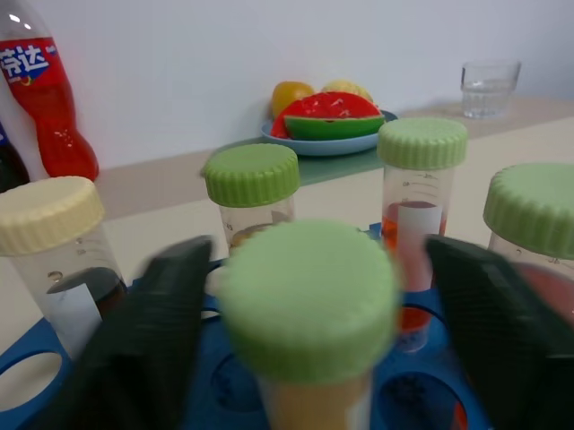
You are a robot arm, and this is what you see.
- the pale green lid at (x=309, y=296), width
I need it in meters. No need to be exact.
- Approximately 0.03 m
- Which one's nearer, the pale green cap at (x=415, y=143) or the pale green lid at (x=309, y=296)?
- The pale green lid
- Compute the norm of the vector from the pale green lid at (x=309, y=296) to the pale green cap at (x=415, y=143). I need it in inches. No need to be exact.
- Approximately 3 in
